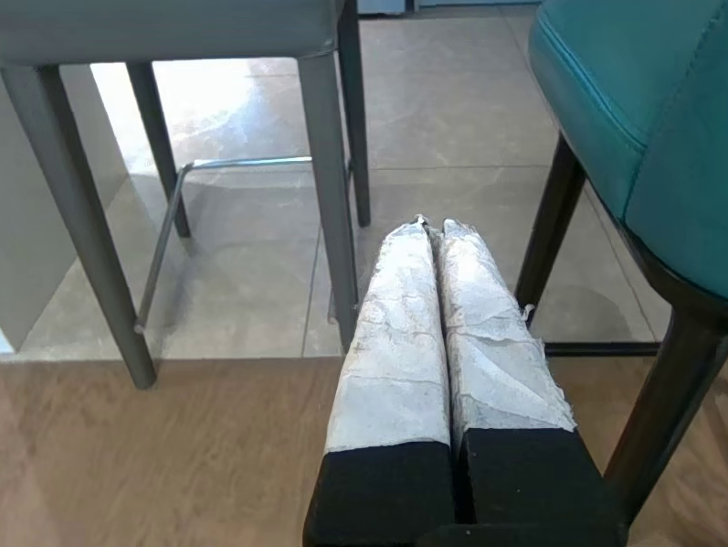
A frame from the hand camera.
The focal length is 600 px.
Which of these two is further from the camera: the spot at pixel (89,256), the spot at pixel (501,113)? I think the spot at pixel (501,113).
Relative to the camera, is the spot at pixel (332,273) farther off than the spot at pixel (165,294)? No
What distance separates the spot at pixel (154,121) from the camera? I'd say 44.9 inches.
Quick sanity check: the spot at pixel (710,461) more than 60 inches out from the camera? No
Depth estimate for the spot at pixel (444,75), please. 74.9 inches, roughly.
